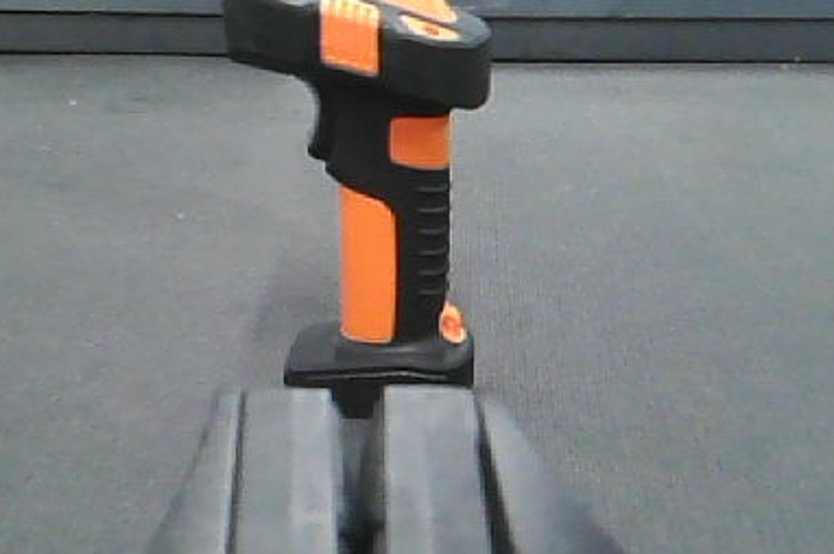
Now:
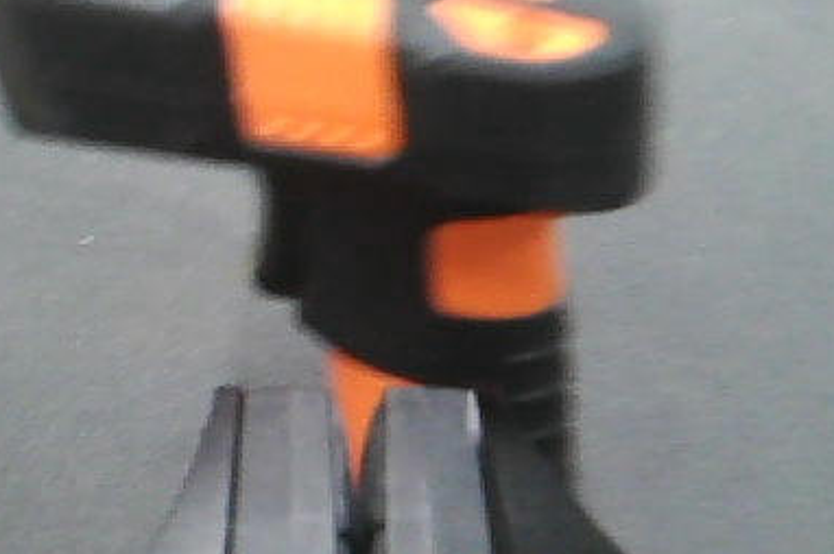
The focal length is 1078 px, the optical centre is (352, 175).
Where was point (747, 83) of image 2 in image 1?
[632, 169]
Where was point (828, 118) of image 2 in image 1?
[677, 190]
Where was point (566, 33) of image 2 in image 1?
[450, 33]
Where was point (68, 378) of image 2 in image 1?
[171, 276]
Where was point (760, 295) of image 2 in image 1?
[601, 269]
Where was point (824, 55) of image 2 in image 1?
[689, 157]
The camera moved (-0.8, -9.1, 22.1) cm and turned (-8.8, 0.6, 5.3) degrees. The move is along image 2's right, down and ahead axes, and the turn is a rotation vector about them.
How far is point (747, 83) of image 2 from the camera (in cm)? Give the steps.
Match in image 1: (632, 169)
Lens distortion: small
Without the rotation = (632, 169) rotated by (8.8, -0.6, -5.3) degrees = (614, -23)
Shift in x = 614 − 747 = -133 px
Pixels from centre = 614 − 352 = 262 px
Depth = (focal length × move right − pixels from centre × move ahead) / shift = (1078 × (-0.8) − 262 × 22.1) / (-133) = (-862.4 − 5790.2) / (-133) = -6652.6 / (-133) = 50.0 cm
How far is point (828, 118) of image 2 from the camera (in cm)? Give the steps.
Match in image 1: (677, 190)
Lens distortion: small
Without the rotation = (677, 190) rotated by (8.8, -0.6, -5.3) degrees = (661, -6)
Shift in x = 661 − 828 = -167 px
Pixels from centre = 661 − 352 = 309 px
Depth = (focal length × move right − pixels from centre × move ahead) / shift = (1078 × (-0.8) − 309 × 22.1) / (-167) = (-862.4 − 6828.9) / (-167) = -7691.3 / (-167) = 46.1 cm
